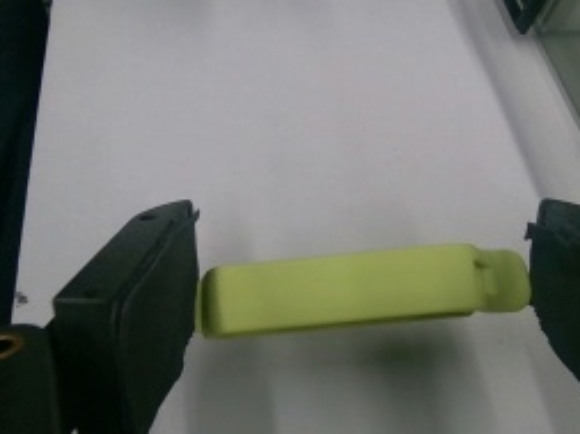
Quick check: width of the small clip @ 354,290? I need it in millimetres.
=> 11 mm
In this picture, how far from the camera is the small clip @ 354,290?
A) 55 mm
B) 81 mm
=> B
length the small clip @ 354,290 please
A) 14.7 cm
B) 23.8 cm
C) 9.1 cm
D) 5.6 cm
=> D
